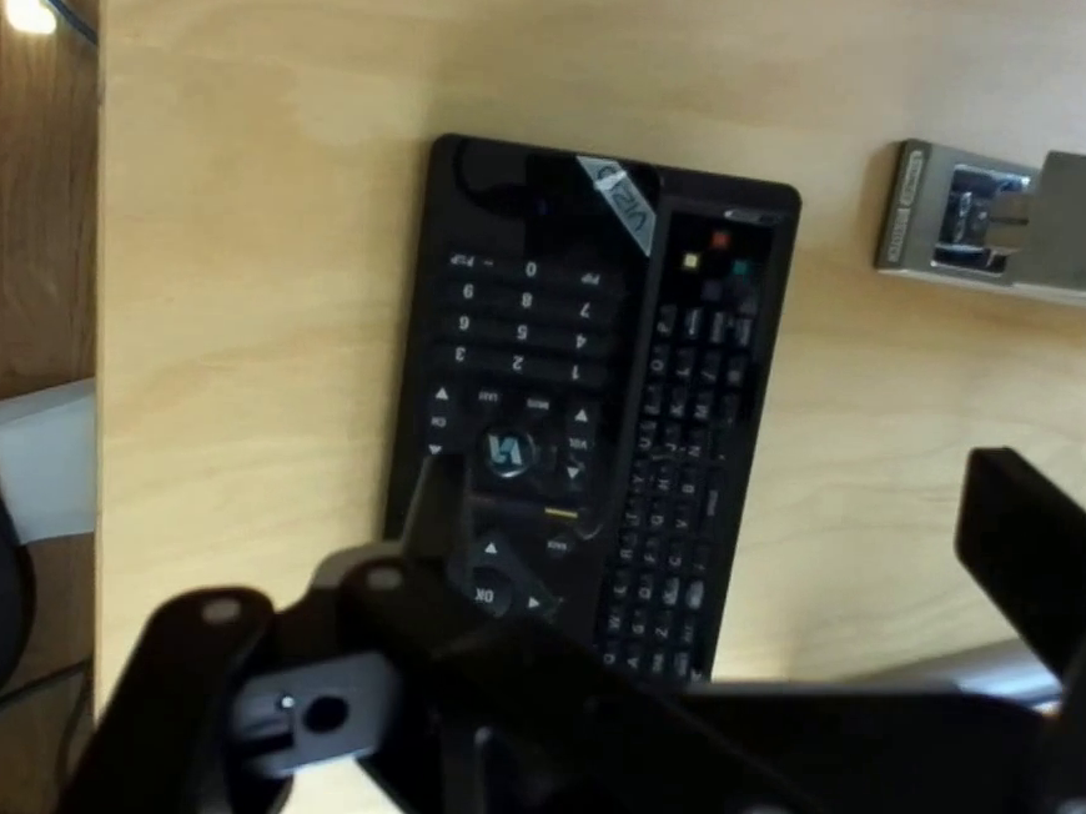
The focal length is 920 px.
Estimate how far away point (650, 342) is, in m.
0.217
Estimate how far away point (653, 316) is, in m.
0.216
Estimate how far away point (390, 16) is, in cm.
20.8
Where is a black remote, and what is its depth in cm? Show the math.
Pixel: (601, 262)
Opposite edges: (403, 385), (754, 439)
Size in pixels = √((754 - 403)² + (439 - 385)²) = 355 px
Actual size ≈ 8.6 cm
Depth = focal length · actual size / size in pixels = 920 · 8.6 / 355 = 22.3 cm
